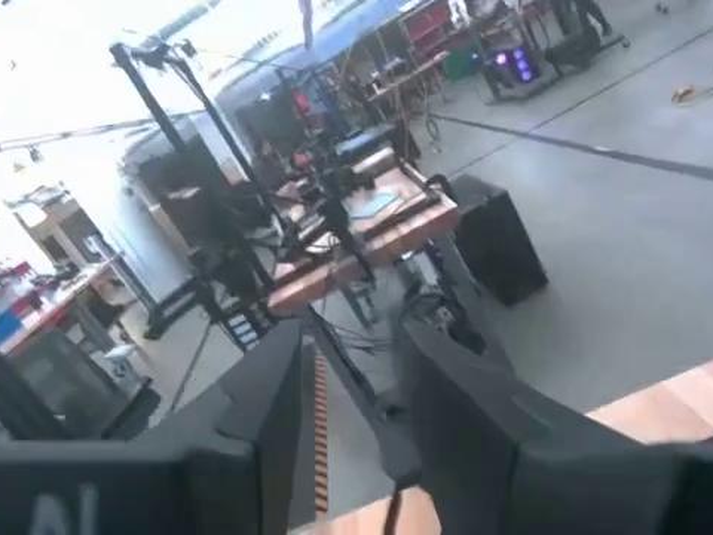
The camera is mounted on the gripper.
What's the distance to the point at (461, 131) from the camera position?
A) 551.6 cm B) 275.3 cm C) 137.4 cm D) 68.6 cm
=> A
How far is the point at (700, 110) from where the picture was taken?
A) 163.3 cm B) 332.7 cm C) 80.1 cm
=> B
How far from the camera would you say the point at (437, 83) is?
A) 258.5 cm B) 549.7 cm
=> B
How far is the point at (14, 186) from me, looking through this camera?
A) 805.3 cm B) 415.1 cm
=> B
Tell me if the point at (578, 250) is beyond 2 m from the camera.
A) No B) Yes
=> B
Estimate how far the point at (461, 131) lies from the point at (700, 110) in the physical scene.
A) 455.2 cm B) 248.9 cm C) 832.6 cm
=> B
